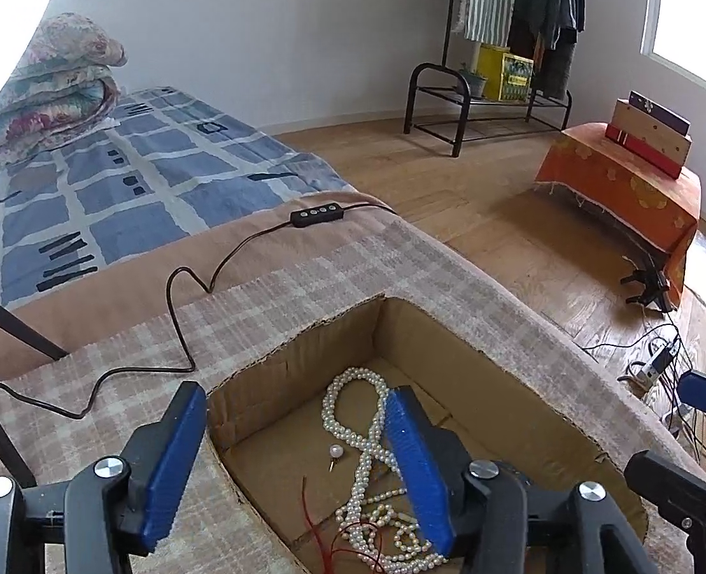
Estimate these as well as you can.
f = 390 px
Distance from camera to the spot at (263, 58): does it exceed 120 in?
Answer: No
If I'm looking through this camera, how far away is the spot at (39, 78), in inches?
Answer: I'd say 21.9 in.
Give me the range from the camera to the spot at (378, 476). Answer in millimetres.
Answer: The camera is 237 mm from the spot at (378, 476).
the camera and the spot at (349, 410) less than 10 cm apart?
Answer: No
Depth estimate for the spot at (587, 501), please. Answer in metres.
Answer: About 0.065 m from the camera.
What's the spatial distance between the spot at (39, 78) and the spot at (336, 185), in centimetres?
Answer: approx 70.3 cm
